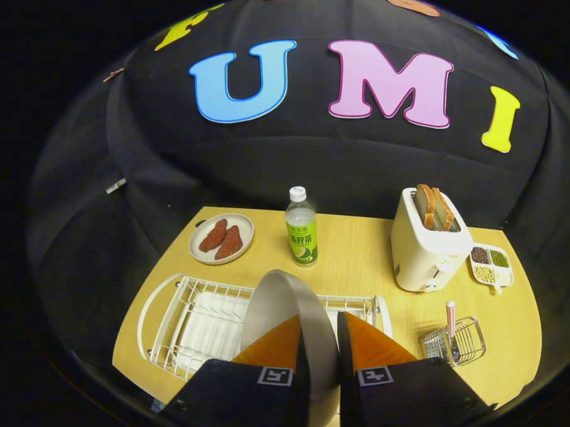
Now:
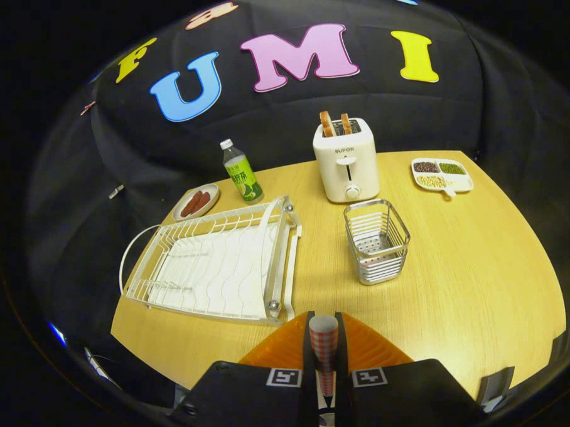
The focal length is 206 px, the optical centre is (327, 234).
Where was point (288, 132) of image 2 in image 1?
[349, 176]
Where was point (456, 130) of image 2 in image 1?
[501, 205]
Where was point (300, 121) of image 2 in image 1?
[367, 167]
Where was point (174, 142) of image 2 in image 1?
[201, 144]
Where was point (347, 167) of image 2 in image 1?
[440, 270]
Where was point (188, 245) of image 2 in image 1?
[218, 303]
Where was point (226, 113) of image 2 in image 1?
[281, 129]
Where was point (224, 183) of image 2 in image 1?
[258, 218]
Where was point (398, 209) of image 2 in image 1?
[457, 303]
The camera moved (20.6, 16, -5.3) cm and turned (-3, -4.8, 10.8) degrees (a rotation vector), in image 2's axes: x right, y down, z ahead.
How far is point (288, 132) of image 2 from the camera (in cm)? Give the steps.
In image 1: (349, 176)
Lens distortion: too large to triangulate
Depth by eye ≈ 62.4 cm
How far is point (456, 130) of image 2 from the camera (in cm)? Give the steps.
In image 1: (501, 205)
Lens distortion: too large to triangulate
Depth by eye ≈ 60.1 cm
